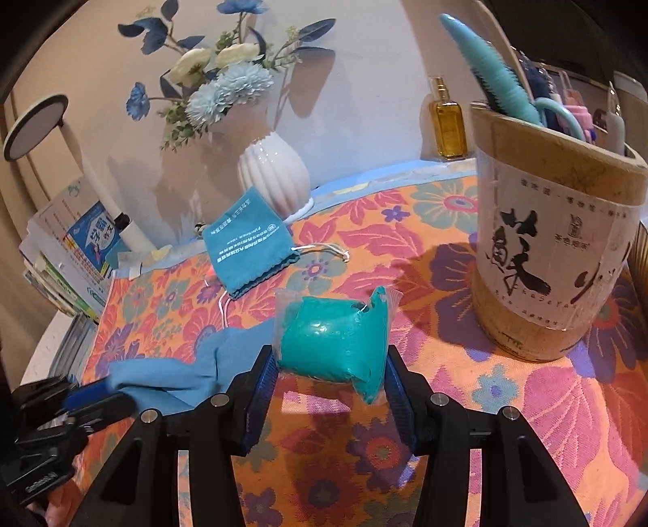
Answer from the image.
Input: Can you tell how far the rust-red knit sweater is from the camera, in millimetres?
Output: Not in frame.
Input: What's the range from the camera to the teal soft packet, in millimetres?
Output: 101
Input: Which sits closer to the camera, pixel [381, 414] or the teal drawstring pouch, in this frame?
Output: pixel [381, 414]
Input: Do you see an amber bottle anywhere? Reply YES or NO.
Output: YES.
